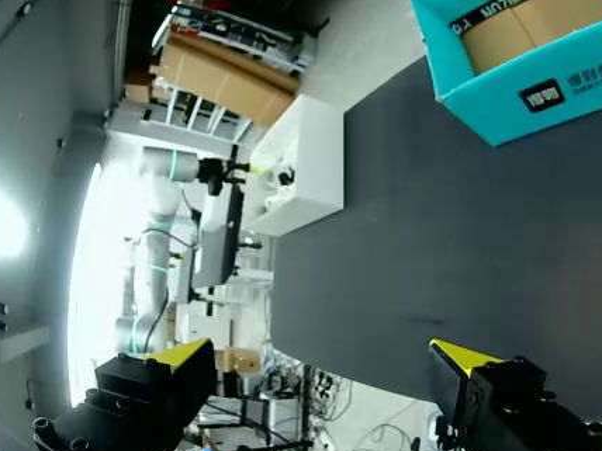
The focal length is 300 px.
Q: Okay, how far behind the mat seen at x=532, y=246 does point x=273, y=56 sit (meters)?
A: Point x=273, y=56 is 2.90 m farther back.
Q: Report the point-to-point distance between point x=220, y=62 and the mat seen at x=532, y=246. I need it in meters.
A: 3.61 m
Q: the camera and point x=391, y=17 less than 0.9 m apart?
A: no
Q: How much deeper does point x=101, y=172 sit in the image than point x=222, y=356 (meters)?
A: About 1.14 m.
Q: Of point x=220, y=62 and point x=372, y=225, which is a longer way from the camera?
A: That would be point x=220, y=62.
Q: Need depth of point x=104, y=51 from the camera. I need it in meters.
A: Looks like 3.12 m.
